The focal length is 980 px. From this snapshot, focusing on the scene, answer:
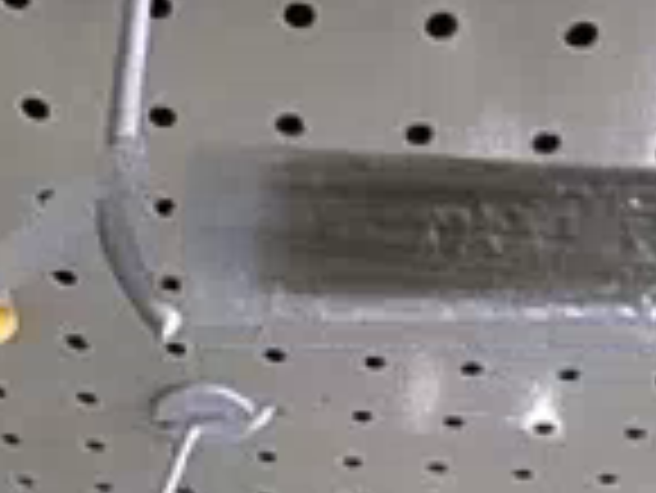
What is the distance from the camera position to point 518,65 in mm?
211

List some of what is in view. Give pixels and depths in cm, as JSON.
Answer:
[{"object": "metal hook", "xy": [128, 97], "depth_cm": 13.3}]

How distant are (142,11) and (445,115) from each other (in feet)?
0.31

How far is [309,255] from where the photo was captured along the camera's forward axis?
0.383ft

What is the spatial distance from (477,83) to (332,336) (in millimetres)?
94

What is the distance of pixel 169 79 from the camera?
0.21m

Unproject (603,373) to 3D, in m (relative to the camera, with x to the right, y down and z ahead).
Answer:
(0.081, 0.038, 0.291)

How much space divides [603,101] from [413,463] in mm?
157

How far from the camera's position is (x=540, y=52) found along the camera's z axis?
0.21 m

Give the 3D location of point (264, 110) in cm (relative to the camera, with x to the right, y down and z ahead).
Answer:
(-1.4, -3.0, 22.0)

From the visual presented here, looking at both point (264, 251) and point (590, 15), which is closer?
point (264, 251)

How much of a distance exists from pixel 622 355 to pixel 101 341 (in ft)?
0.49

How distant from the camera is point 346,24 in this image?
0.20m

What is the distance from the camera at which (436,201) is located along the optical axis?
117mm

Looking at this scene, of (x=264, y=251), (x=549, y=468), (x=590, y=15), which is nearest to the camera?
(x=264, y=251)

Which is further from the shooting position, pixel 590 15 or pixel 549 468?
pixel 549 468

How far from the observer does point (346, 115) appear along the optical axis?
0.725ft

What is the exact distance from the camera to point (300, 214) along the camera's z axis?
0.12 meters
